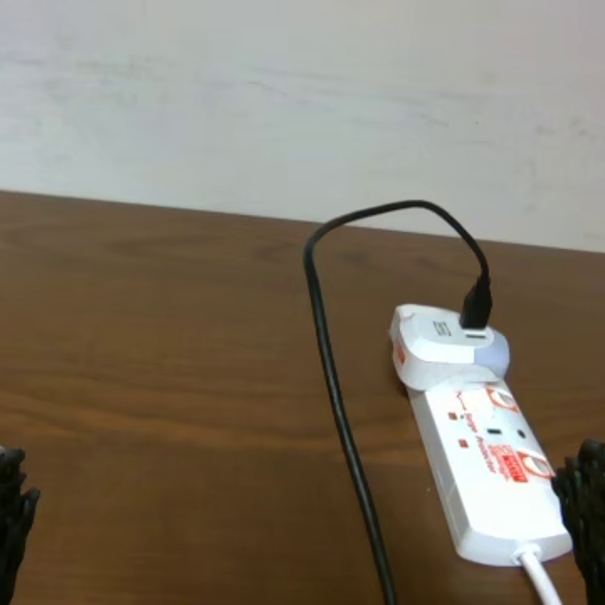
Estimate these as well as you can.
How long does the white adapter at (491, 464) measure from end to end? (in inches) 6.2
